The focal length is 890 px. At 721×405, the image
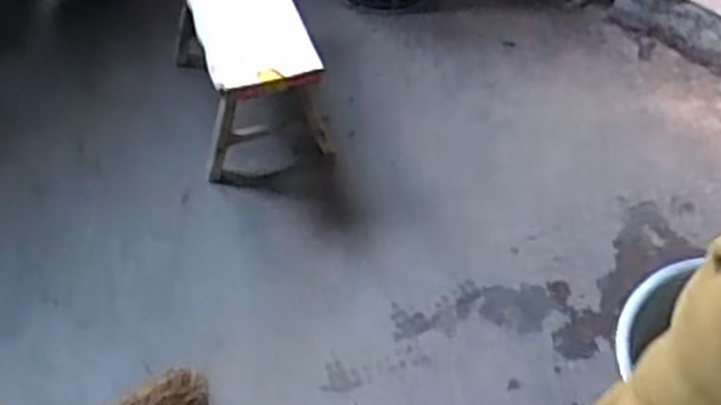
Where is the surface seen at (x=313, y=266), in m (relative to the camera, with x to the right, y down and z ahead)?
(-0.073, 0.098, 1.353)

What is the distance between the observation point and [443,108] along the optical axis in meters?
1.61

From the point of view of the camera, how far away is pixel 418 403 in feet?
4.03

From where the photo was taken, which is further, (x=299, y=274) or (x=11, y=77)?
(x=11, y=77)

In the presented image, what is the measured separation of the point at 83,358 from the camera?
4.159 feet

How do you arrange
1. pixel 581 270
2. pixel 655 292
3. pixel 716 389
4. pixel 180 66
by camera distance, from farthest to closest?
pixel 180 66 → pixel 581 270 → pixel 655 292 → pixel 716 389

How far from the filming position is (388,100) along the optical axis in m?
1.62

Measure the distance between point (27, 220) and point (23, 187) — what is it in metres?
0.07

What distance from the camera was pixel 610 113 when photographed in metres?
1.61

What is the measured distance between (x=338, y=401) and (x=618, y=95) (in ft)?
2.62

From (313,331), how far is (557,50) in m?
0.78

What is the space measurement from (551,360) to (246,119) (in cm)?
60.0

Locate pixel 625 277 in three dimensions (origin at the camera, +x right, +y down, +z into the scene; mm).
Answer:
(400, 114, 1379)

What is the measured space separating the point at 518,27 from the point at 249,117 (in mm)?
611

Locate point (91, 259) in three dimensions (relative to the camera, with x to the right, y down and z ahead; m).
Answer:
(-0.415, 0.089, 1.344)

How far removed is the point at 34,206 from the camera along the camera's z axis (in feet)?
4.56

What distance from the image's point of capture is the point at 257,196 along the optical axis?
4.750ft

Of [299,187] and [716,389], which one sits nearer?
[716,389]

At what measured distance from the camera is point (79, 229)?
4.481 ft

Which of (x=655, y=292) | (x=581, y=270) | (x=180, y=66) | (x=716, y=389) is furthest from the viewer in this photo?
(x=180, y=66)

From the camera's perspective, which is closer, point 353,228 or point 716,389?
point 716,389

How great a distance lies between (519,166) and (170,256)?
23.83 inches

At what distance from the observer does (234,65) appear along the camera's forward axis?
132.0 cm
